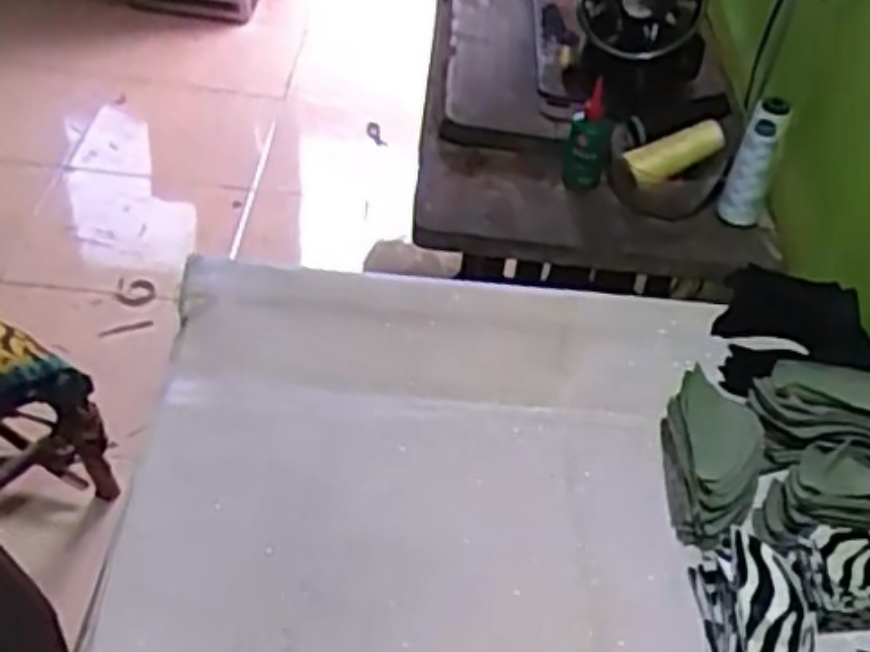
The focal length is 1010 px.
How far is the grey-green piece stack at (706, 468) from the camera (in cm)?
76.7
